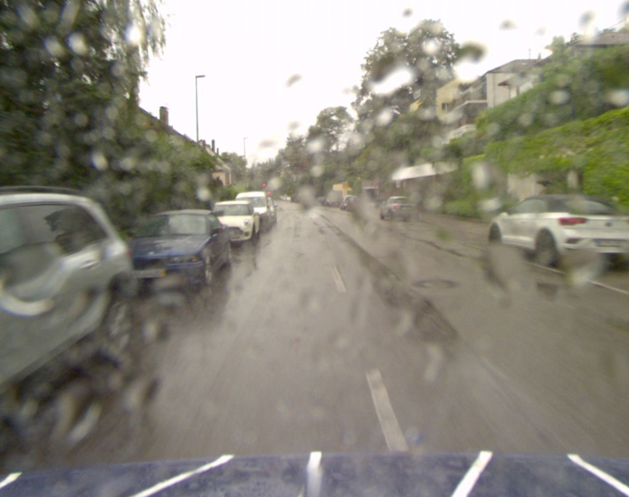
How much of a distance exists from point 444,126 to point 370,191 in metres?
12.4

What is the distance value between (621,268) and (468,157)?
2391cm

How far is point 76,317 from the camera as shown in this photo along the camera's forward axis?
411 centimetres

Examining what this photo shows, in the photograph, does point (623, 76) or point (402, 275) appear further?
point (623, 76)

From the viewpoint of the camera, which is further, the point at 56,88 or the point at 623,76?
the point at 623,76

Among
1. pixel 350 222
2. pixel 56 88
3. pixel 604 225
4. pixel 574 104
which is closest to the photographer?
pixel 604 225

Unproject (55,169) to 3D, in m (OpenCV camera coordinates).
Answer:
(-6.21, -1.92, 11.98)

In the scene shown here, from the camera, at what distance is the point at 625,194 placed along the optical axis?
16.7m

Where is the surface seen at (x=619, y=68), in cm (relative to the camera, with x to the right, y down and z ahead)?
(1062, -630, 1690)

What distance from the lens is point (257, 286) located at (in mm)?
9395

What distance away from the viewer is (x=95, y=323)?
445 cm

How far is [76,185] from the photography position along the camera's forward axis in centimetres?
1236

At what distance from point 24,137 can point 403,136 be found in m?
58.7

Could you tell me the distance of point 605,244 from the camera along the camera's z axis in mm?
9601

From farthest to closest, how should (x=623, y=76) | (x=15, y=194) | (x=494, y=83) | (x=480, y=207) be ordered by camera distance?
(x=494, y=83) → (x=480, y=207) → (x=623, y=76) → (x=15, y=194)

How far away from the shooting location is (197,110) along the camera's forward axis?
28.8 metres

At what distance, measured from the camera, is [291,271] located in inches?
435

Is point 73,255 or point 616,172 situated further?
point 616,172

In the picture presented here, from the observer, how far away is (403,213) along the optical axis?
1136 inches

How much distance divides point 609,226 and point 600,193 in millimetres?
9891

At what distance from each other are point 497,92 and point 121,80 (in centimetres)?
4958

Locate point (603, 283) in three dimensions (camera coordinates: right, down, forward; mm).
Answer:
(5424, 610, 9501)

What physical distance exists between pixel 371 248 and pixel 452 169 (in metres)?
21.4
